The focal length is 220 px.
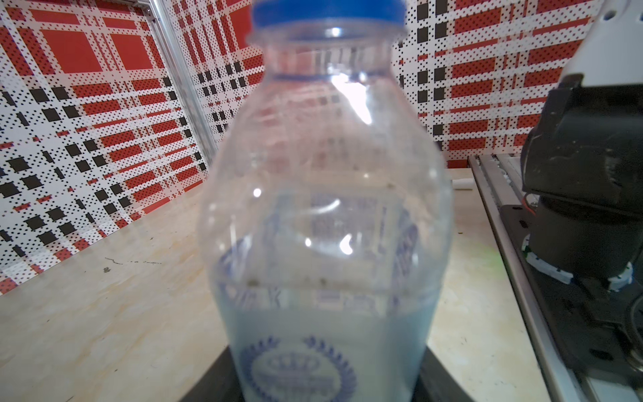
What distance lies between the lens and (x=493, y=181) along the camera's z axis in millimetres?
377

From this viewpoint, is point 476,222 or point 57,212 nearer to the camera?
point 476,222

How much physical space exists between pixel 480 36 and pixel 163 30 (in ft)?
2.408

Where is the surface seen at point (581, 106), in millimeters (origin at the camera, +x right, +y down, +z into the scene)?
(170, -57, 150)

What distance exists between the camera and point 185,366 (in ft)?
0.677

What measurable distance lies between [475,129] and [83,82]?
82.3 centimetres

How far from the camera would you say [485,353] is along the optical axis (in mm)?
172

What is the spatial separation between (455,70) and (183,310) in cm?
56.4

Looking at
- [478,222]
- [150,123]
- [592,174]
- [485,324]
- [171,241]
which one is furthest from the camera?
[150,123]

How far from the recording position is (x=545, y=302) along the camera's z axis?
0.614 feet

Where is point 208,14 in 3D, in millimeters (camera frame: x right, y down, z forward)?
(-286, -421, 551)

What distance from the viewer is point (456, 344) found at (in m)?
0.180

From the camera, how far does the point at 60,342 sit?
260 mm

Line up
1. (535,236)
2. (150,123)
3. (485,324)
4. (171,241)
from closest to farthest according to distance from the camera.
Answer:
(485,324)
(535,236)
(171,241)
(150,123)

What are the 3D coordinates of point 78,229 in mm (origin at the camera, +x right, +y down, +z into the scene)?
(-534, 62, 488)

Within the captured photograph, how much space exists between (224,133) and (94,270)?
44.9 cm

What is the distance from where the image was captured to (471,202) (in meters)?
0.343

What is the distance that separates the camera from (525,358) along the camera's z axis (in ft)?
0.539

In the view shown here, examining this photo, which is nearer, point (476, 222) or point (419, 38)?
point (476, 222)

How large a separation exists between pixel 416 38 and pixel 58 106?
713mm

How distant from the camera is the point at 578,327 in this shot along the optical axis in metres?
0.168

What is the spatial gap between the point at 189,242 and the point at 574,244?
491 mm
